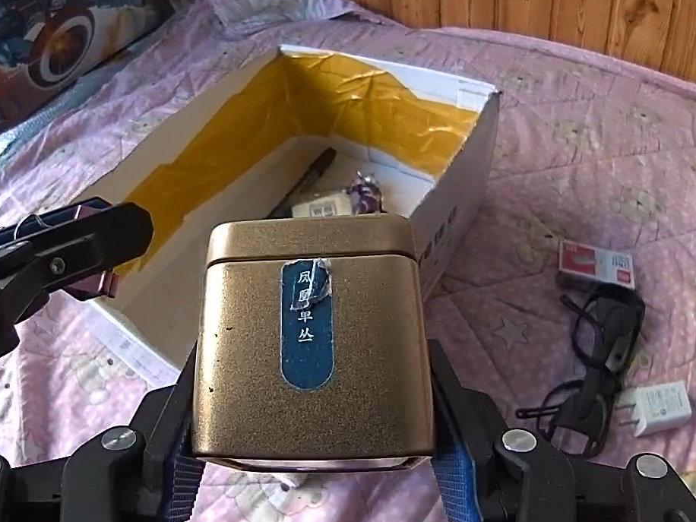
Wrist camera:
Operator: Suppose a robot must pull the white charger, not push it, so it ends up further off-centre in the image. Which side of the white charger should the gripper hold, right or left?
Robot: right
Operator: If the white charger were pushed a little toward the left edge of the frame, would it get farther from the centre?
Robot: no
